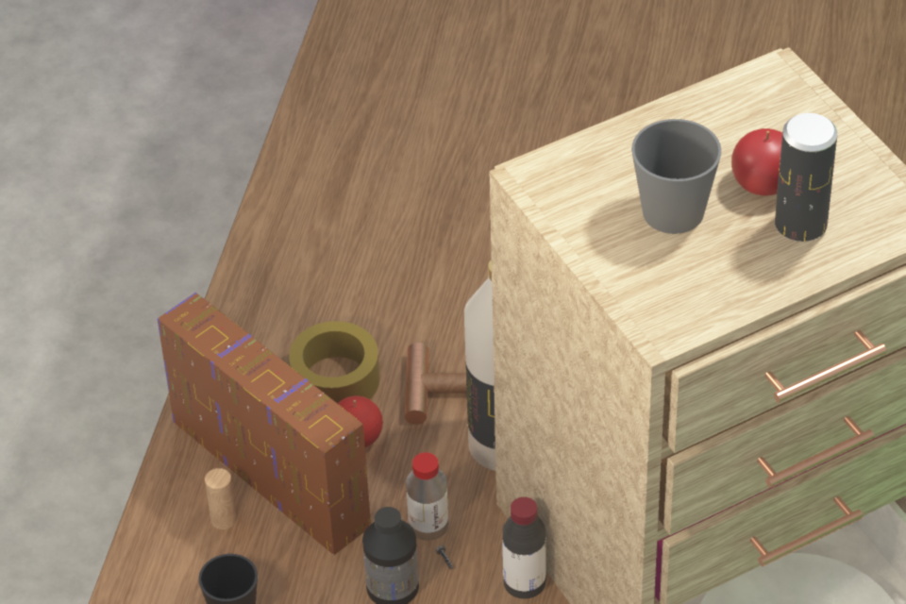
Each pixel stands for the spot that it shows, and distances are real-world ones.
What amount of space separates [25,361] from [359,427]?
1372 millimetres

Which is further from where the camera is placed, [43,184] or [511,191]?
[43,184]

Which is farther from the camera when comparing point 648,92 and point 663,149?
point 648,92

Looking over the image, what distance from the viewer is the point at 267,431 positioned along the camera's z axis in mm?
3053

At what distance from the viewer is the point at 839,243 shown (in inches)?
104.95

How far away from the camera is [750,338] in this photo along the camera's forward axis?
2607 mm

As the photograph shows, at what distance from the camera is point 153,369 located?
422.0 centimetres

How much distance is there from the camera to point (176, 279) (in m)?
4.35

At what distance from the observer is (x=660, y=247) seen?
2.67 meters

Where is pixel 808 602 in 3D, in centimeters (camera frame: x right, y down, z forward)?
(40.2, 34.0, 301.4)

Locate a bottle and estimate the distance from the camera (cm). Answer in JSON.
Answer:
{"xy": [524, 550], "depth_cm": 299.0}

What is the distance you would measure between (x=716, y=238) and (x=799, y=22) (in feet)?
3.66

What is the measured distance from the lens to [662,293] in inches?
103.37

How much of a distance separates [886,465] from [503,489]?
0.47m

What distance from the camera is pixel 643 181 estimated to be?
263.7cm

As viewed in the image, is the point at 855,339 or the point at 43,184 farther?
the point at 43,184

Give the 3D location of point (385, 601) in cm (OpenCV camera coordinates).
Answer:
(-7.7, 34.2, 304.5)

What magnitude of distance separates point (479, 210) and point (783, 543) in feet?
2.56
